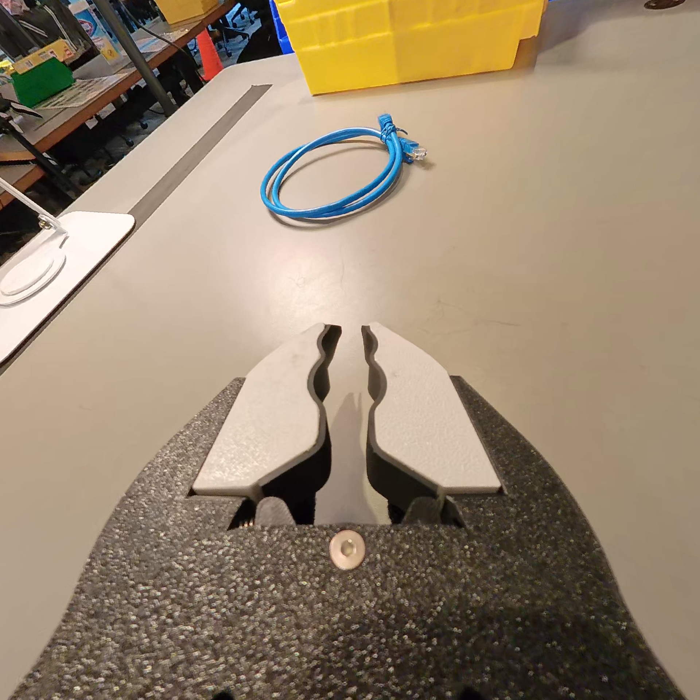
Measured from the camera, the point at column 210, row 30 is 3819 mm away.
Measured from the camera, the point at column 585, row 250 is 193 mm away.
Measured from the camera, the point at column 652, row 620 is 109 mm away.
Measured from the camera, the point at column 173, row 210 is 353 mm away.
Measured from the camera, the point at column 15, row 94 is 1302 mm away.
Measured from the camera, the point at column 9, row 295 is 323 mm away.
